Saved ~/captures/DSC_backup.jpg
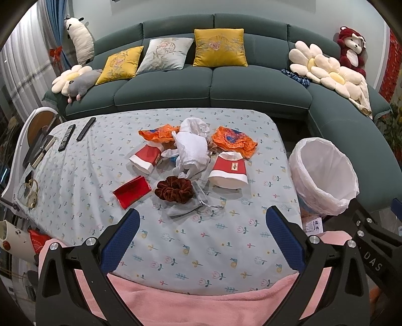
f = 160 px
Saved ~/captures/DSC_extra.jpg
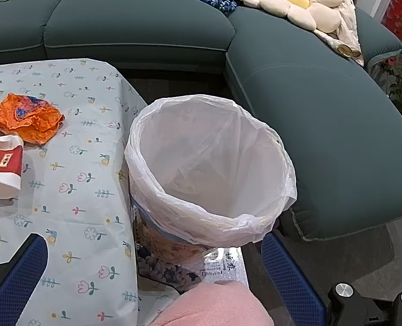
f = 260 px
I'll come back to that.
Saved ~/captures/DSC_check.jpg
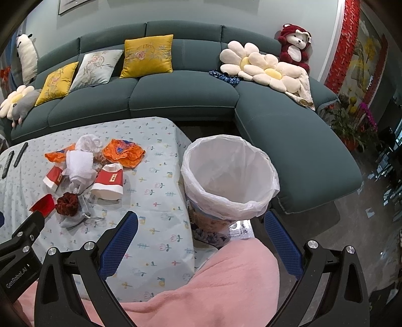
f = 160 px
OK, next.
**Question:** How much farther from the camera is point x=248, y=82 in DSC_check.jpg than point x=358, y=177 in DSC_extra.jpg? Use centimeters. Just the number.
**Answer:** 50.0

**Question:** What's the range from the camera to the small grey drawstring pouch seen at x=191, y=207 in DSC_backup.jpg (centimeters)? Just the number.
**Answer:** 31.7

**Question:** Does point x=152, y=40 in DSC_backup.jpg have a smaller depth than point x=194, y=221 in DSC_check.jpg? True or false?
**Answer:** False.

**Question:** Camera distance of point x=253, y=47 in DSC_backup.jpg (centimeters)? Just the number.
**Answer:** 102.1

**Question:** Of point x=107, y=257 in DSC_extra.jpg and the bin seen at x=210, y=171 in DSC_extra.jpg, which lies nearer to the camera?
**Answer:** point x=107, y=257 in DSC_extra.jpg

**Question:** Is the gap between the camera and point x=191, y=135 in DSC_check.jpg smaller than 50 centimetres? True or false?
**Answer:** False.

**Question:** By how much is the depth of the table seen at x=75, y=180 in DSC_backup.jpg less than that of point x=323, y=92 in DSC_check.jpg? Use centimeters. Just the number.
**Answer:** 57.4

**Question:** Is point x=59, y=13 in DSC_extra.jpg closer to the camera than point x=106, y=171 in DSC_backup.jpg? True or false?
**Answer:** False.

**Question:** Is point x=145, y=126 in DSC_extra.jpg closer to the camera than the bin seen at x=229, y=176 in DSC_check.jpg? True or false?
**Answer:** True.

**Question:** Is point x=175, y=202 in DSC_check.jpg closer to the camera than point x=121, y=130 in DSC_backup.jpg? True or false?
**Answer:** True.

